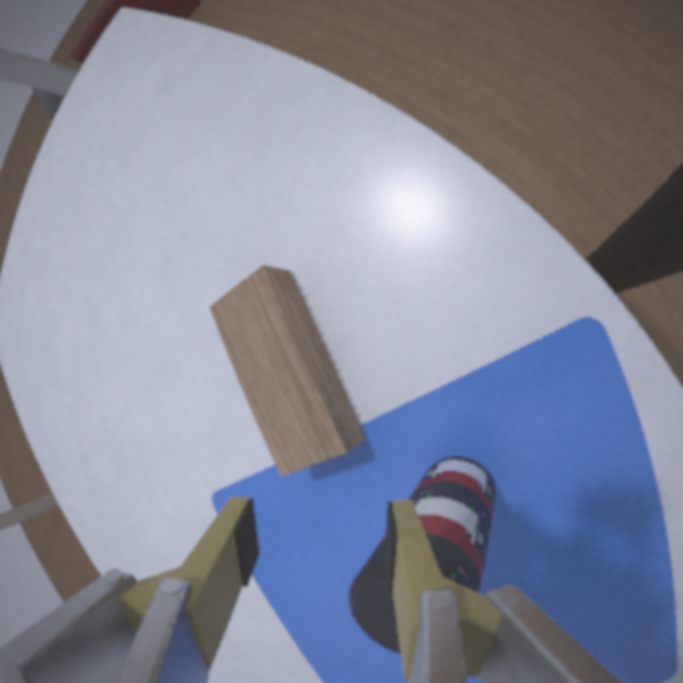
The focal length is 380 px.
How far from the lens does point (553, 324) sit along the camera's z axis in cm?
21.1

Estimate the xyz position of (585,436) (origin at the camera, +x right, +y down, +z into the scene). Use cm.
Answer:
(15.6, 5.4, 20.1)

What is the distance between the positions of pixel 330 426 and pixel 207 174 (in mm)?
261

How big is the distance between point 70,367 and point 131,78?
0.422 meters

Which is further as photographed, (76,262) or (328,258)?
(76,262)

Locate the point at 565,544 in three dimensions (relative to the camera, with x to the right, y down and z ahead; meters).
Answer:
(0.158, 0.134, 0.203)

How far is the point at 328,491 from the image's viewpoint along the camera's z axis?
28.0 centimetres

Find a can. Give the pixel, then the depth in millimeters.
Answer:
(448, 536), 137 millimeters

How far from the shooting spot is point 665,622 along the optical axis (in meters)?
0.158

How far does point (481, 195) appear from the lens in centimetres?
22.7

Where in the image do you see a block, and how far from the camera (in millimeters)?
(285, 371), 248 millimeters

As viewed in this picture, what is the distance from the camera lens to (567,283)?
0.207 meters

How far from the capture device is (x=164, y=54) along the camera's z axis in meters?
0.359

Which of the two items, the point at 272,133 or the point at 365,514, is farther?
the point at 272,133

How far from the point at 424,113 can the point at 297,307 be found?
939 millimetres

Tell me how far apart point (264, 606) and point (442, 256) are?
0.372 m

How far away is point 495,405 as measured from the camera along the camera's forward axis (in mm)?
227

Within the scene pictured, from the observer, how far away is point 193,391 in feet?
1.114

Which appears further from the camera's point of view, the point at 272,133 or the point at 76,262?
the point at 76,262
